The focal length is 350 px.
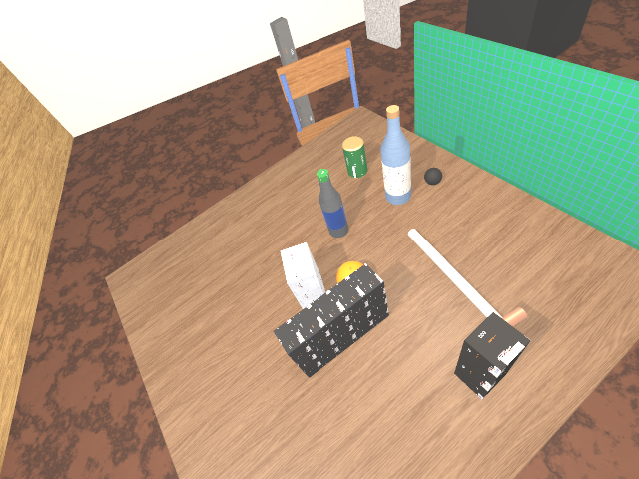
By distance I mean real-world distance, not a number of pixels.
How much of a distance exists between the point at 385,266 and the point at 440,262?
0.455 ft

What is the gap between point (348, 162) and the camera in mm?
1093

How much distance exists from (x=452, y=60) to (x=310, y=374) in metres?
1.180

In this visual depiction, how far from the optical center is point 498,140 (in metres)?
1.320

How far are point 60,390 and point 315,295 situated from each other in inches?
77.95

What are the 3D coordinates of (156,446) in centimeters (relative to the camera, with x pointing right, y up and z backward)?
(-78.5, -99.6, -168.3)

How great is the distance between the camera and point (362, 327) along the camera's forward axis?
79.8 cm

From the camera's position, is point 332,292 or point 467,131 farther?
point 467,131

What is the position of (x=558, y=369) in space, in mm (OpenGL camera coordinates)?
(481, -262, -704)

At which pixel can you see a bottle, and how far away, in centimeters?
(395, 160), 90.3 centimeters

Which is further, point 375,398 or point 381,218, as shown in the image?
point 381,218

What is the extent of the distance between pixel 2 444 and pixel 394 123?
8.199 feet

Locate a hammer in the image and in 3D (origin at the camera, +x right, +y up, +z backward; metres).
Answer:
(462, 283), at (0.338, -0.105, -0.827)

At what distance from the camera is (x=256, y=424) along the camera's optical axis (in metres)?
0.770

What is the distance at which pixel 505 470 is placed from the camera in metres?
0.631

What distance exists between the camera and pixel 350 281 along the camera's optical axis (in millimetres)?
729

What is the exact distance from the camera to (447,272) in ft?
2.810

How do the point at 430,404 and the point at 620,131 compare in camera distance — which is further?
the point at 620,131

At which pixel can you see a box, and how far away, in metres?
(489, 354), 0.560 metres

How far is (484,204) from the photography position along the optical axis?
974 mm
